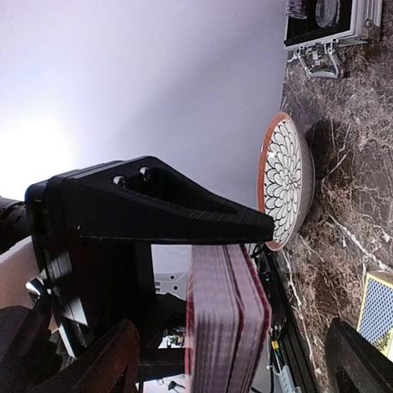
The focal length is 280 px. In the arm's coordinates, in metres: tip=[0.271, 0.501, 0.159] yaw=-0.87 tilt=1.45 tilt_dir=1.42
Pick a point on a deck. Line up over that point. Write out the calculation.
Deck: at (226, 320)
Where the gripper would land: (231, 339)
Offset right in the image: about 0.036 m
Offset up in the image: about 0.009 m
Image right, in the arm's axes = (cos(yaw), sin(yaw)) = (cos(-0.87), sin(-0.87)) = (0.645, -0.764)
Image up, in the arm's axes = (-sin(yaw), cos(yaw)) = (0.764, 0.645)
Move = offset right * image right + offset up * image up = 0.036 * (0.645, -0.764) + 0.009 * (0.764, 0.645) = (0.030, -0.022) m
New position = tip + move = (0.271, 0.501) + (0.030, -0.022) = (0.301, 0.479) m
Length of the move = sqrt(0.030^2 + (-0.022)^2) = 0.037 m
Lined up to begin with (within 0.02 m)? 0.037 >= 0.02, so no
